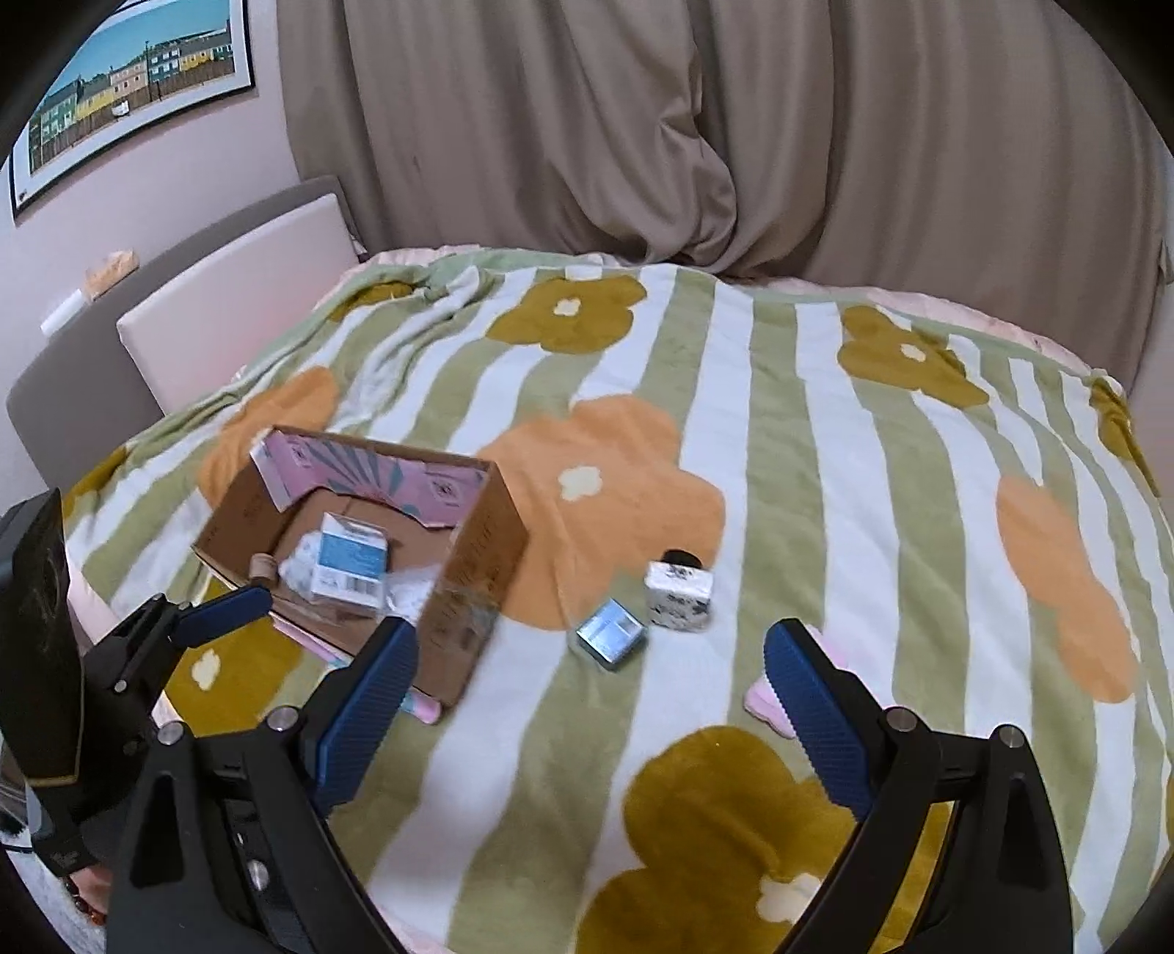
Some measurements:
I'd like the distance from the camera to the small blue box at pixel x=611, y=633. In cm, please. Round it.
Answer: Approx. 31 cm.
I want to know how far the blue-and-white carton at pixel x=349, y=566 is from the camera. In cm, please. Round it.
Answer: Approx. 36 cm.
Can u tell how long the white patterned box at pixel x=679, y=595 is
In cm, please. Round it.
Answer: Approx. 6 cm.
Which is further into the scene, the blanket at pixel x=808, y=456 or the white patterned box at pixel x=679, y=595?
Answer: The blanket.
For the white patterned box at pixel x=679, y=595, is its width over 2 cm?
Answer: Yes.
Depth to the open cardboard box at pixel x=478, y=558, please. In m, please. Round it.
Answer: Approx. 0.32 m.
